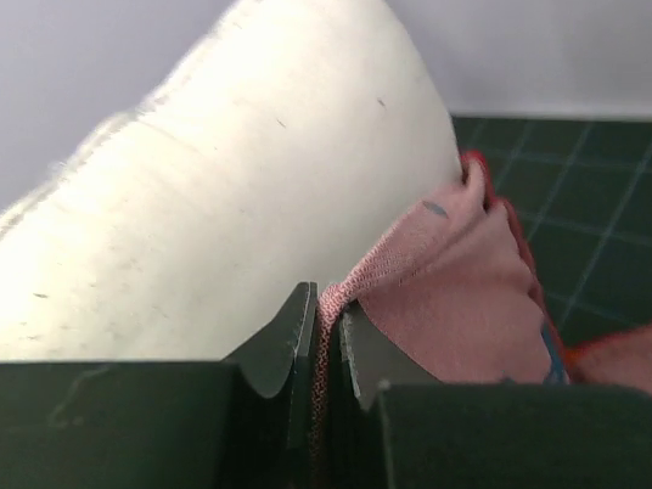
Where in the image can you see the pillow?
(220, 186)

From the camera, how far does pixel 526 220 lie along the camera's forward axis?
28.64 inches

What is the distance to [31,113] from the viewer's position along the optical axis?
66.8 cm

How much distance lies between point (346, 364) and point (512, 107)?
888 millimetres

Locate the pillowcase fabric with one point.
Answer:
(451, 294)

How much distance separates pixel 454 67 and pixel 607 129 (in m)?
0.291

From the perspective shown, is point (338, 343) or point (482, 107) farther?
point (482, 107)

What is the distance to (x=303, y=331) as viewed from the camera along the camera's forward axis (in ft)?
0.323

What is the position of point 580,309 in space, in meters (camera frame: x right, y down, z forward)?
(0.330, 0.084, 0.611)

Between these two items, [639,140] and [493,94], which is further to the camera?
[493,94]

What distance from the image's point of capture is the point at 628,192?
638 millimetres

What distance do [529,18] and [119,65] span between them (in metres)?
0.605

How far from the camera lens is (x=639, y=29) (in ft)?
1.903

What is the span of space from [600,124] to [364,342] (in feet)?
2.545

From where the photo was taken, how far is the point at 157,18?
28.36 inches

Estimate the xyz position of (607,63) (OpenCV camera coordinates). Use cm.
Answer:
(39.8, -25.5, 65.6)

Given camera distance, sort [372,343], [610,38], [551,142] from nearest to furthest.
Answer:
[372,343]
[610,38]
[551,142]

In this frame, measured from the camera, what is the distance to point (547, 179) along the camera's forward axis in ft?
2.413

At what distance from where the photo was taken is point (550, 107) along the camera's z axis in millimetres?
798
